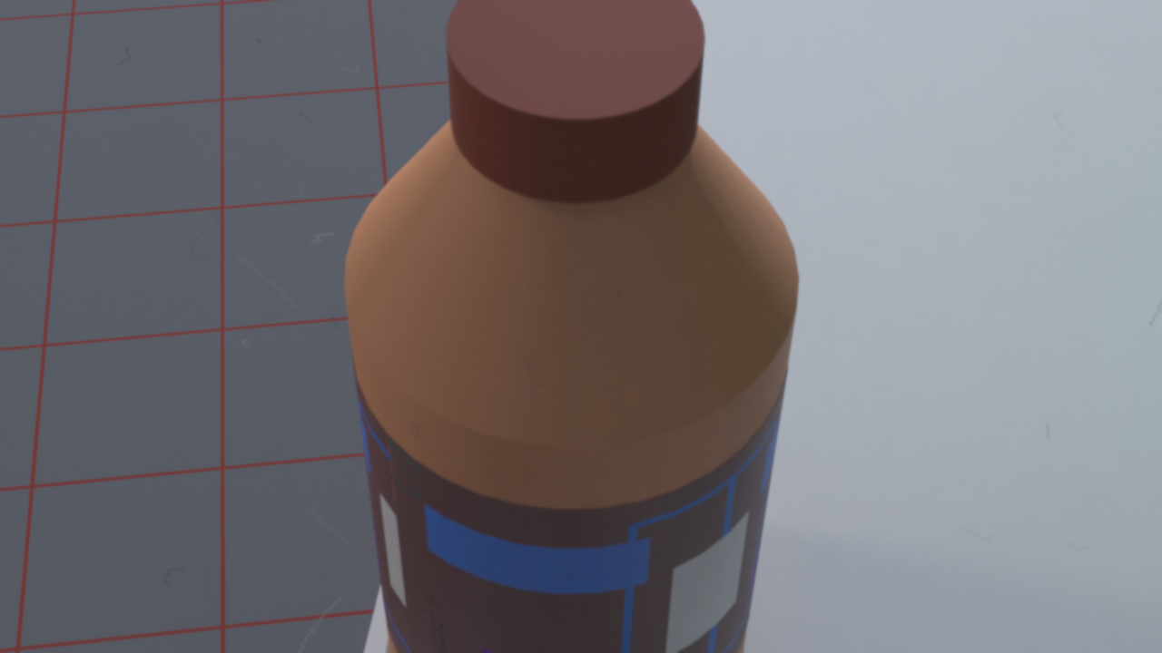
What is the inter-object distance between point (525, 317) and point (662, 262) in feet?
0.058

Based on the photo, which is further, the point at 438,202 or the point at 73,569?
the point at 73,569

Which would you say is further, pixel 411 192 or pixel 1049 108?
pixel 1049 108

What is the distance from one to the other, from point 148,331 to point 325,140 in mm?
63

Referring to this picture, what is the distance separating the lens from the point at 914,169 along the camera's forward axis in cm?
38.0

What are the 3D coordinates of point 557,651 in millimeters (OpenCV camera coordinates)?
(-3, 46, 251)

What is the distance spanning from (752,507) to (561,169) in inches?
2.72

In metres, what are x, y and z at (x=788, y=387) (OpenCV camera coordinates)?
(0.040, 0.012, 0.339)

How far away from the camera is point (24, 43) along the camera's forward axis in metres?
0.406

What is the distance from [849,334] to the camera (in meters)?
0.349

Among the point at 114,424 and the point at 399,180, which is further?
the point at 114,424

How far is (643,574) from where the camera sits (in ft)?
0.785

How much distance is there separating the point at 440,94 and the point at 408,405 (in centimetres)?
18.5

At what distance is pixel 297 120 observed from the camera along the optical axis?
0.390 metres

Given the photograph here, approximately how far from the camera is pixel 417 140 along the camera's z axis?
386 millimetres

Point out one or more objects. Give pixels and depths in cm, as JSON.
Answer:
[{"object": "bottle", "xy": [570, 345], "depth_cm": 21.2}]

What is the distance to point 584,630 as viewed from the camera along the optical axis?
0.247 m

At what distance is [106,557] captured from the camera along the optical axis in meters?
0.313
